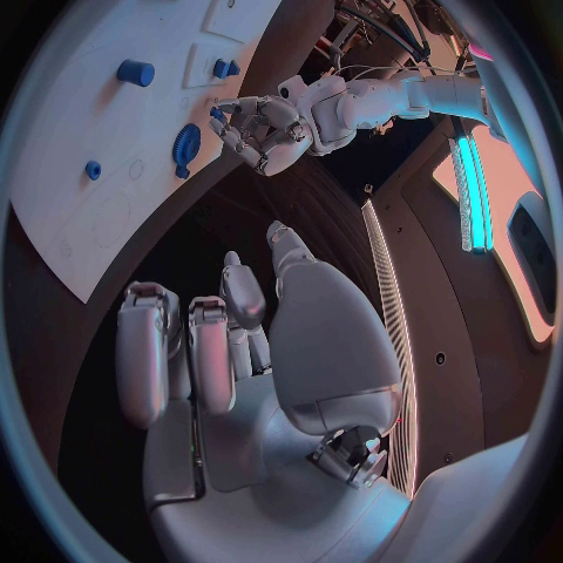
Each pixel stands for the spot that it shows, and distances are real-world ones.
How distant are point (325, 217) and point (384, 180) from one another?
236.9 centimetres

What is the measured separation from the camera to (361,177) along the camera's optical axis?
8.889 ft

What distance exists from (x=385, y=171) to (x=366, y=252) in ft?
5.932

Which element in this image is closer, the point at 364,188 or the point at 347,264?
the point at 347,264

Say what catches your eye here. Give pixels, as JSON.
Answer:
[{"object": "board", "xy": [83, 233]}]

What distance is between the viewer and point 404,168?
2.209 m

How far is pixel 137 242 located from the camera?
0.221 meters

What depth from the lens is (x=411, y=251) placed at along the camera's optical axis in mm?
1642

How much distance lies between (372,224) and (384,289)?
123.1cm

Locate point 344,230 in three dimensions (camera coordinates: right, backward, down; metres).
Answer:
(0.801, -1.780, -0.486)

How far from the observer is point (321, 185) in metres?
1.904

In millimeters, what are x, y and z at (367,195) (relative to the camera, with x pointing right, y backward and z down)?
(1914, -2876, -1460)

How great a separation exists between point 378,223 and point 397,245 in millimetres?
688

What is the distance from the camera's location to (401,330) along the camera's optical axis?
4.570ft

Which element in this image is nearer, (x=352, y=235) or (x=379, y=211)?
(x=352, y=235)

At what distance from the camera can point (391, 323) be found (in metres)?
1.551

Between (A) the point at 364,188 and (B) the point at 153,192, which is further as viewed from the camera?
(A) the point at 364,188

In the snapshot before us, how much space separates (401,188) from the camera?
84.14 inches
